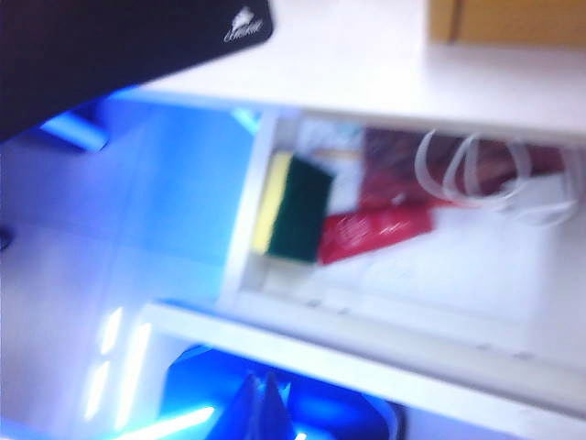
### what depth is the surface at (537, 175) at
about 38.7 cm

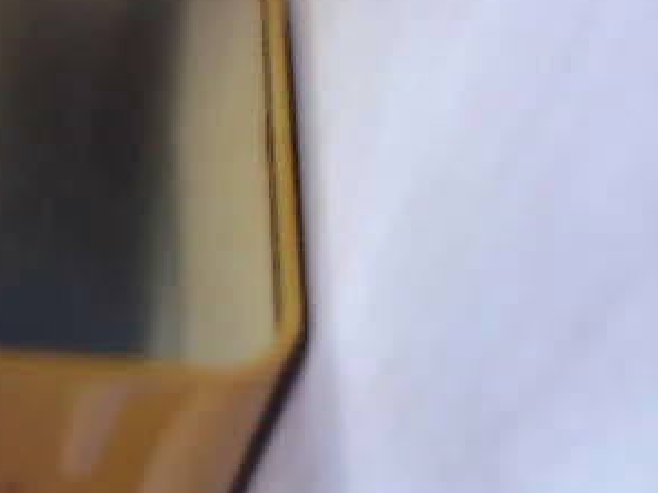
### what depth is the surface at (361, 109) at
about 11.4 cm

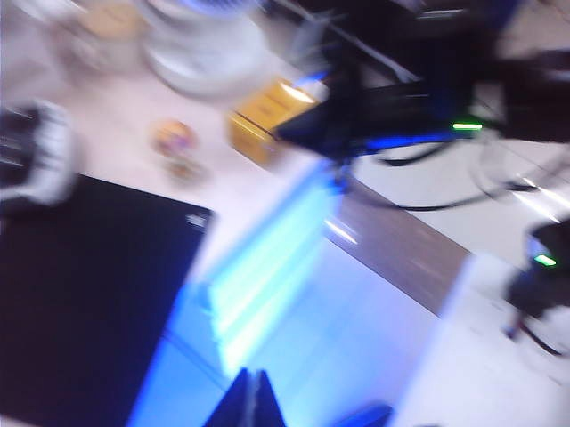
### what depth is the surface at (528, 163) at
about 174.5 cm

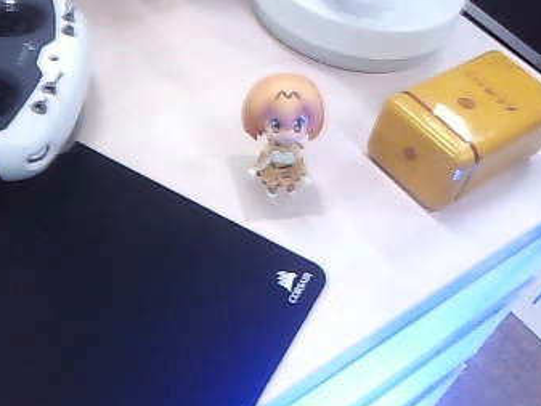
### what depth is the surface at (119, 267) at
about 47.4 cm

